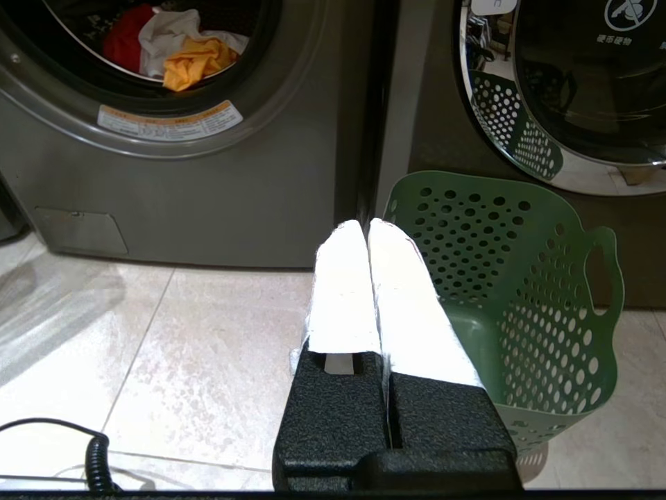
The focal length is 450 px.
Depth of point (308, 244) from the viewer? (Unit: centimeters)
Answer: 88.1
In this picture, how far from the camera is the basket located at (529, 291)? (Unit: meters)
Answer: 0.733
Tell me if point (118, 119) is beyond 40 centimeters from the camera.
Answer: Yep
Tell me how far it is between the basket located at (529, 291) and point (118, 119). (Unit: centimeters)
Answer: 72.3
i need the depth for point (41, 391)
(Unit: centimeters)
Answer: 74.8
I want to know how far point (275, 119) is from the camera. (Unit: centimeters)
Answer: 68.2
